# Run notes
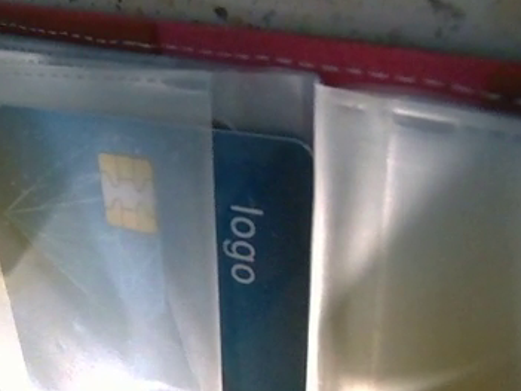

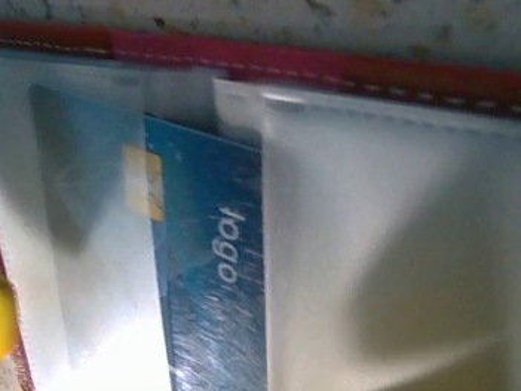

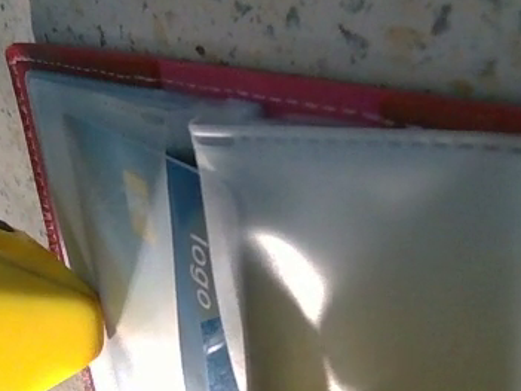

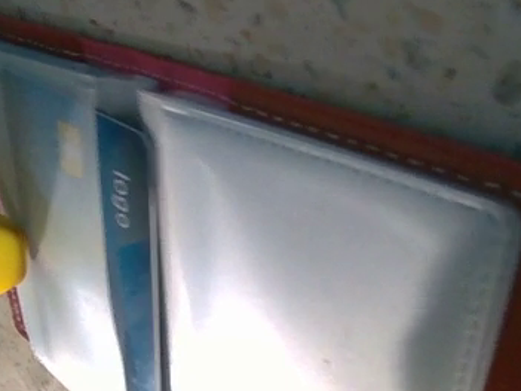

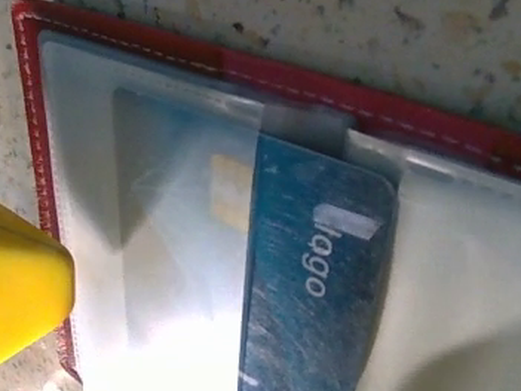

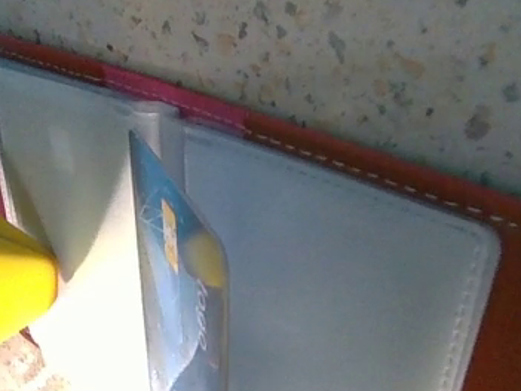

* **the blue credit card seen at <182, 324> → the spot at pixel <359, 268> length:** 34 mm
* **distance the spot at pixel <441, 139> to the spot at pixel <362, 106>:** 13 mm
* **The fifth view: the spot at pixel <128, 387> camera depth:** 131 mm
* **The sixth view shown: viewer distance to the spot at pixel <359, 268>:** 87 mm
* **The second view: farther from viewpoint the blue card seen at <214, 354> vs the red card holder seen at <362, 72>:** the blue card
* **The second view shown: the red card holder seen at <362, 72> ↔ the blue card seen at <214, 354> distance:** 50 mm
